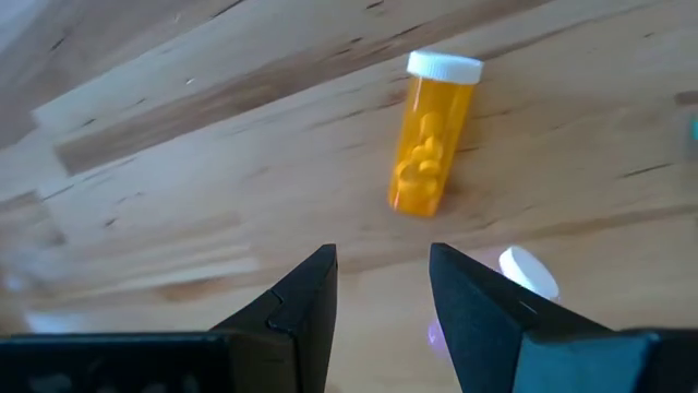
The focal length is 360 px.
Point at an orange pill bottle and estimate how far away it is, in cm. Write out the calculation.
Pixel: (429, 147)
Opposite edges: (423, 216), (446, 53)
Apparent size = sqrt((446 - 423)^2 + (216 - 53)^2) = 165 px
Actual size: about 6.7 cm
Depth = focal length * actual size / apparent size = 360 * 6.7 / 165 = 14.6 cm
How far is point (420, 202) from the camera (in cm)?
15.3
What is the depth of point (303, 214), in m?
0.19
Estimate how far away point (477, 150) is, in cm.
15.1
